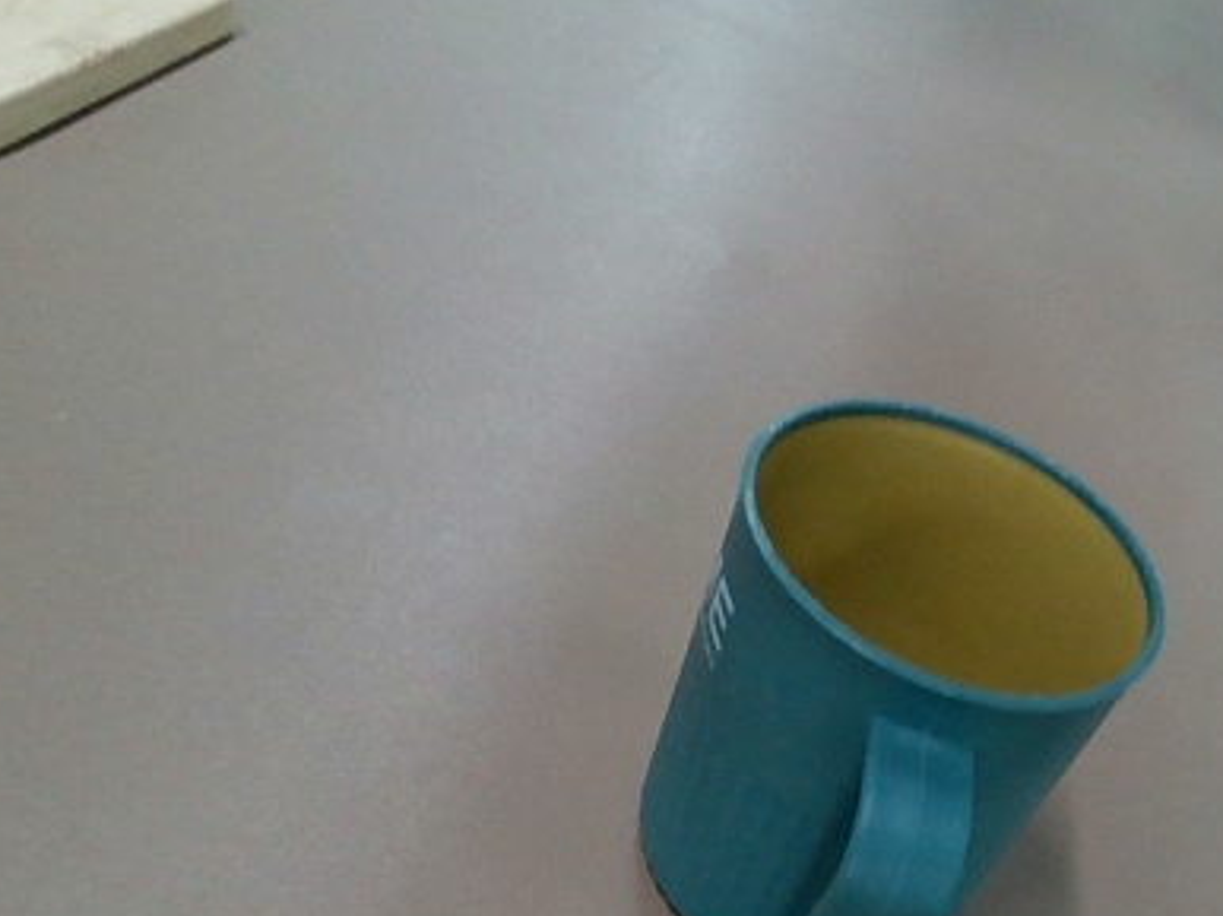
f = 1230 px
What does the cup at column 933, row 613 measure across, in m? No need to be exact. 0.07 meters
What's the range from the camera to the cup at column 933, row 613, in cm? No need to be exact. 27 centimeters
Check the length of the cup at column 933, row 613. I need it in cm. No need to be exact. 12 centimeters
